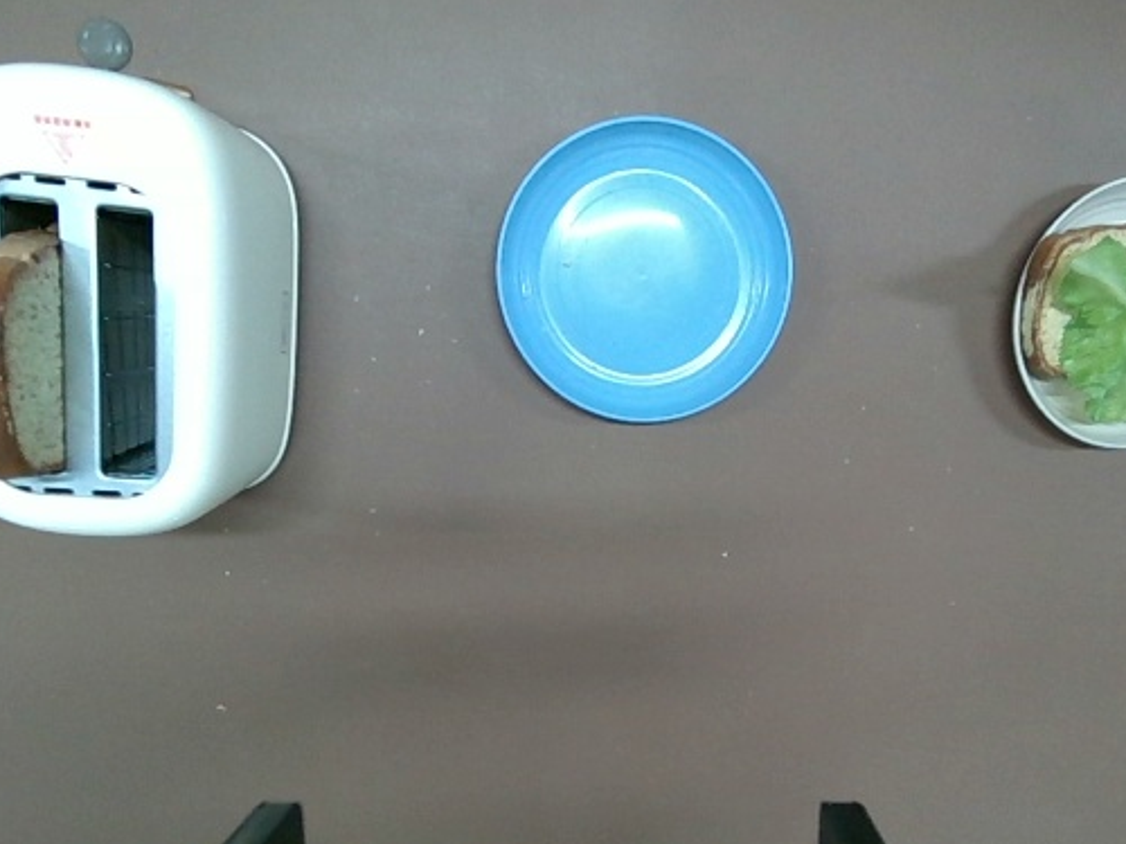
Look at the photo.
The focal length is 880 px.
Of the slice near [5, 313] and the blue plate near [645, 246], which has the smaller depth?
slice

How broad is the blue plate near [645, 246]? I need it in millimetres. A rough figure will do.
198

